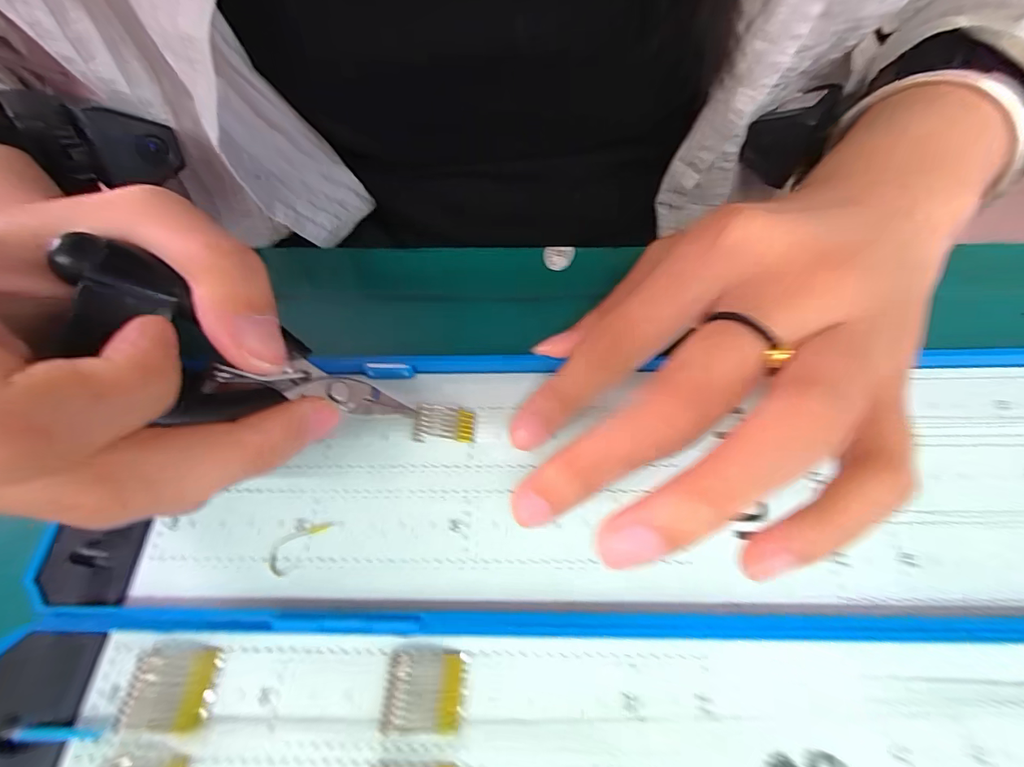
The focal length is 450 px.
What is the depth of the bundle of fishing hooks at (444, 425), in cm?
16.1
